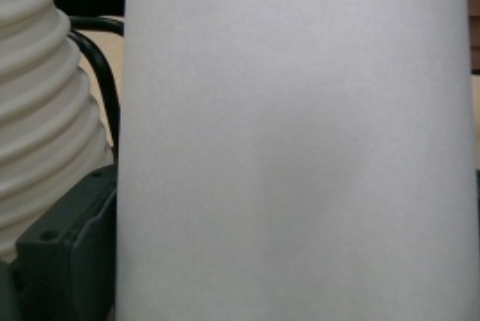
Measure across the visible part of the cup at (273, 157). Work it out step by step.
Actual size ≈ 6.4 cm
Edge pixels: (123, 157), (473, 157)
Apparent size = 473 - 123 = 350 px
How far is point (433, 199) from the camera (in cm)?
6.2
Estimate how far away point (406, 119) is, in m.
0.06
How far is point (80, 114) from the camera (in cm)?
14.4
